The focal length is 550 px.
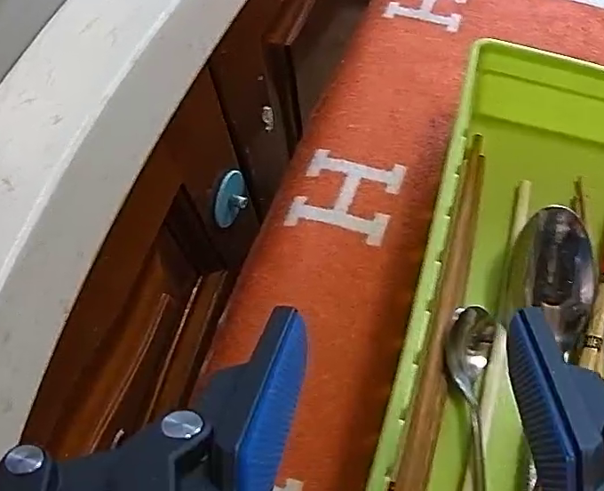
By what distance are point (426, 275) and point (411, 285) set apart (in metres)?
0.050

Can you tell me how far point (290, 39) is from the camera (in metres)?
0.381

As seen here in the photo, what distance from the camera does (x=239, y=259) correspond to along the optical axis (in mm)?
376

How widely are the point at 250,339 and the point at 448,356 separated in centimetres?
8.2

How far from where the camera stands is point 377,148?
0.866 feet

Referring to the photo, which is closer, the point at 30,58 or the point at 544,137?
the point at 30,58

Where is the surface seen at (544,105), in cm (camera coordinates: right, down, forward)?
(11.9, -6.9, 24.6)

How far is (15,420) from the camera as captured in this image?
153 mm

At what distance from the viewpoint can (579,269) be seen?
0.195 metres

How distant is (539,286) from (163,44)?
0.170 meters

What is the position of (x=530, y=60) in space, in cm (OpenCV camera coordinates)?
(10.6, -8.6, 23.0)

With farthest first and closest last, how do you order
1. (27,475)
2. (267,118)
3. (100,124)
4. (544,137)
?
(267,118), (544,137), (100,124), (27,475)

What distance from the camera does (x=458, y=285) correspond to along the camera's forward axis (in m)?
0.221

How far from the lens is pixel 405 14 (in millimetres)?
307

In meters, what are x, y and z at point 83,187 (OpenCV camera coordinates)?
(-0.072, -0.017, 0.169)

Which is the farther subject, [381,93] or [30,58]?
[381,93]

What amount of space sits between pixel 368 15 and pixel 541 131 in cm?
13.1

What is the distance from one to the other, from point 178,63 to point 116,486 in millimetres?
168

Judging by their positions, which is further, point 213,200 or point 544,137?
point 213,200

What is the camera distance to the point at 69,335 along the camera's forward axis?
8.43 inches

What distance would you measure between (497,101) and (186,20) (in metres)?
0.155

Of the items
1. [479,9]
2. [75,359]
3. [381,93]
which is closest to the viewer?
[75,359]

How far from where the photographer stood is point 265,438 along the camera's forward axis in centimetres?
9.0
